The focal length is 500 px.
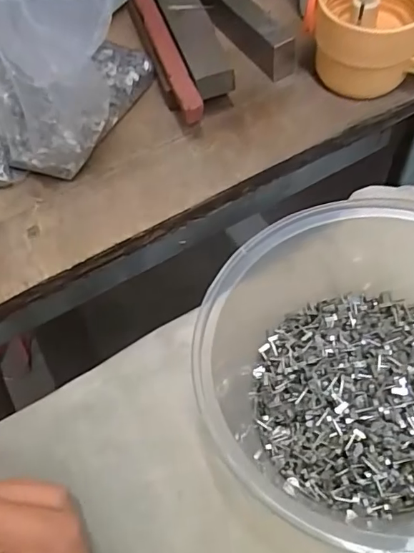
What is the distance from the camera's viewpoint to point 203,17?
32.9 cm

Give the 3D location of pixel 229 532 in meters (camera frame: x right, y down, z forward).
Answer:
(0.010, 0.114, 0.214)

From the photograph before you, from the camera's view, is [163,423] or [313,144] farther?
[313,144]

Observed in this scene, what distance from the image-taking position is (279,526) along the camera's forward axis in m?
0.212

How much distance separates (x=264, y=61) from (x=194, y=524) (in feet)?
0.887

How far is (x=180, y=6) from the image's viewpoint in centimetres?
32.5

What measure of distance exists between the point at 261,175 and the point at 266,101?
0.061 metres

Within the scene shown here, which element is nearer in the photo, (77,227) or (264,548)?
(264,548)

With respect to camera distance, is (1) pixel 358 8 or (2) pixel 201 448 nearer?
(2) pixel 201 448

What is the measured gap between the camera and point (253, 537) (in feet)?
0.695

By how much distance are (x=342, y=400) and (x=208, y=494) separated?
0.247 ft

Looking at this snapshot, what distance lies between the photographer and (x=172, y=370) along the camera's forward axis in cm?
26.4

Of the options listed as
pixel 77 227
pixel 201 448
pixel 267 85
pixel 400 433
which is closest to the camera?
pixel 400 433

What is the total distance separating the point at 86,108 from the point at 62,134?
20 millimetres

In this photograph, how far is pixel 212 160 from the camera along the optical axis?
306 mm

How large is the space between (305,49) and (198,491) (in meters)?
0.269

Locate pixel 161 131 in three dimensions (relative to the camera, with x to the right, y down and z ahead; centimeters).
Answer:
(-2.9, -9.1, 32.3)

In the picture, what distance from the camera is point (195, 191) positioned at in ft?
0.956

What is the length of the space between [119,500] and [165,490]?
2.3cm

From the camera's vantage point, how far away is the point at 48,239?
0.288 metres

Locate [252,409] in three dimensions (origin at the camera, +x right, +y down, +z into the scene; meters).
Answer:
(0.022, 0.065, 0.240)

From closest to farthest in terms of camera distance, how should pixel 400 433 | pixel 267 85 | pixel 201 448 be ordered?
pixel 400 433 < pixel 201 448 < pixel 267 85

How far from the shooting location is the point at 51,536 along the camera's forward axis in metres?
0.185
